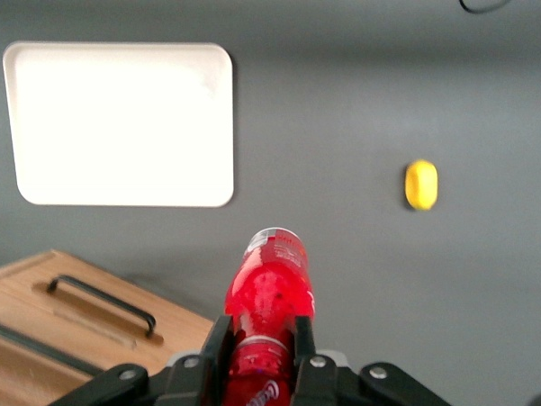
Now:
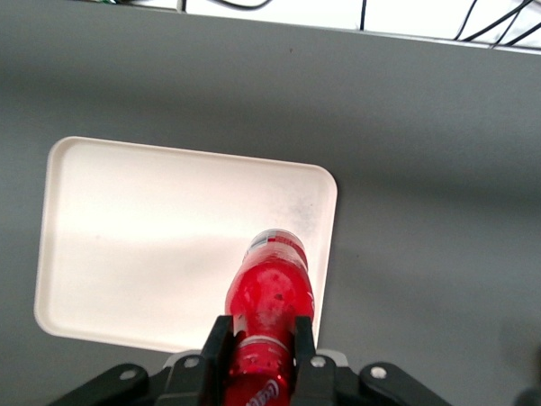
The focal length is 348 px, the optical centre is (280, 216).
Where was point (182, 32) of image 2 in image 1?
out of view
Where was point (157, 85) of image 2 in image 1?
out of view
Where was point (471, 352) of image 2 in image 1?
[350, 179]
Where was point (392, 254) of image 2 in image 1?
[282, 110]
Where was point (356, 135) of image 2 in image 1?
[242, 17]
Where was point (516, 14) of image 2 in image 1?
out of view
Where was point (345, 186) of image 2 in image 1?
[239, 60]
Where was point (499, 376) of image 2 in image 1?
[373, 195]
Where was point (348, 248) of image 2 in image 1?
[248, 108]
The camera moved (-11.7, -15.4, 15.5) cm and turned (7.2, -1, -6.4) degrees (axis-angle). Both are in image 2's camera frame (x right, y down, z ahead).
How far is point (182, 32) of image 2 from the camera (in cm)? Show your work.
In image 1: out of view, so can't triangulate
Depth by eye: about 45.2 cm
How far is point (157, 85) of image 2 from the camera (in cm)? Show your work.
In image 1: out of view, so can't triangulate
Depth by eye: about 45.6 cm
